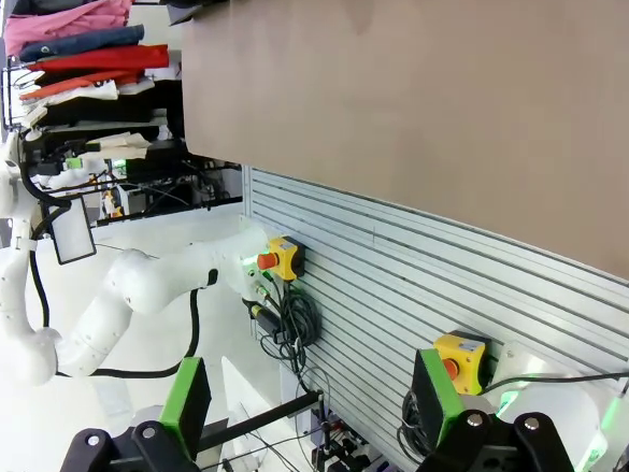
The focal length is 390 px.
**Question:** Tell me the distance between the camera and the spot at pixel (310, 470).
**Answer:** 864 mm

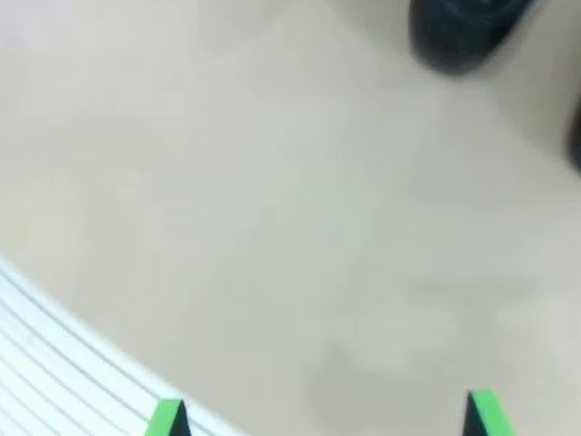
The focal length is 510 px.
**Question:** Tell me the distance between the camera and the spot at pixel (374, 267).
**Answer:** 342 mm

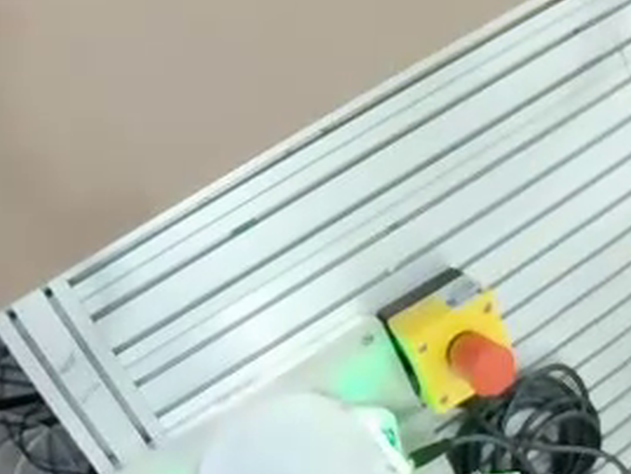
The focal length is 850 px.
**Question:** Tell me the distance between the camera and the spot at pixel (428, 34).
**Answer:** 458 mm

